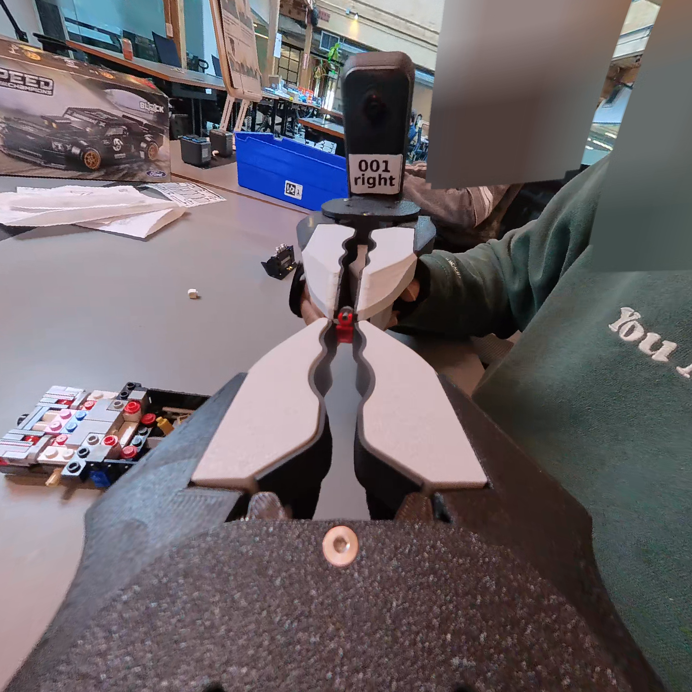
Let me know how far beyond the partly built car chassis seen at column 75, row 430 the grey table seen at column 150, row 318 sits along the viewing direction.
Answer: About 116 millimeters
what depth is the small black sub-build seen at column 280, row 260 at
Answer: About 404 millimeters
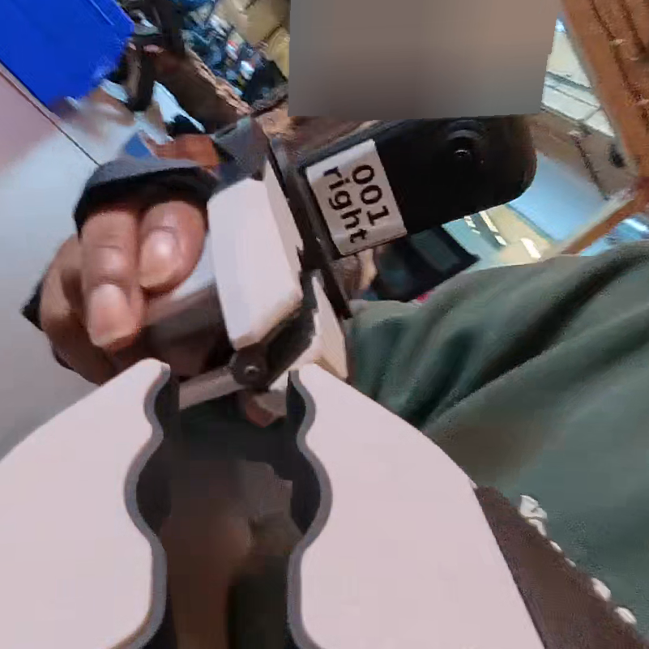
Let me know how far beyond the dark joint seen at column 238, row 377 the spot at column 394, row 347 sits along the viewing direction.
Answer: About 279 millimeters
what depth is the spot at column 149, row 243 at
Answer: About 179 millimeters
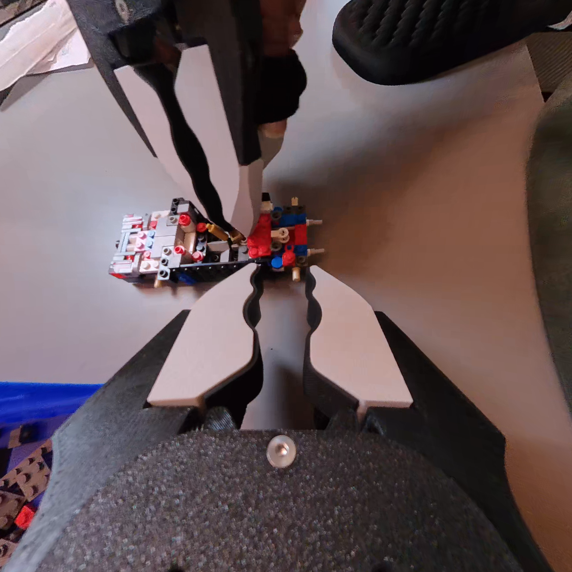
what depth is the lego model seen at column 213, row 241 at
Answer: About 173 millimeters
